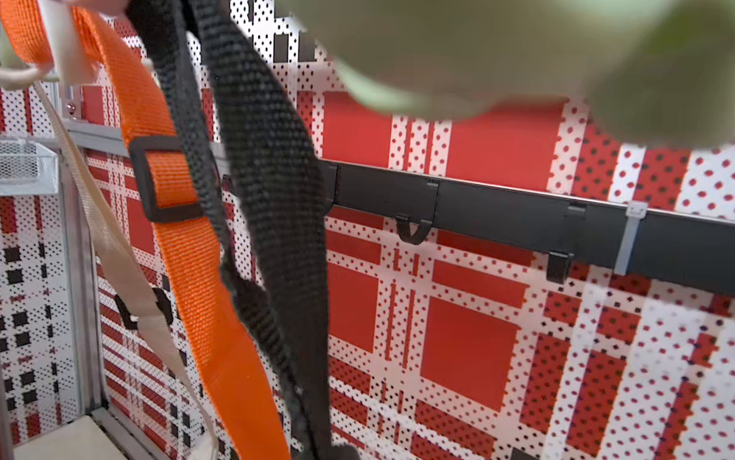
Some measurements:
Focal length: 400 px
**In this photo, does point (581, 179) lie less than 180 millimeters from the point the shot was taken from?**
No.

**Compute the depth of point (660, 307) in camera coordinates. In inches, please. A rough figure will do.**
Close to 10 inches.

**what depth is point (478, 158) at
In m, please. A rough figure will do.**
0.29 meters, roughly.

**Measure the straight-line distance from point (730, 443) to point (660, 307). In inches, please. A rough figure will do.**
Close to 3 inches.

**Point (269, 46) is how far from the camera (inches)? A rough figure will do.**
15 inches from the camera.

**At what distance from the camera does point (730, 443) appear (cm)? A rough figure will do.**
Looks like 24 centimeters.

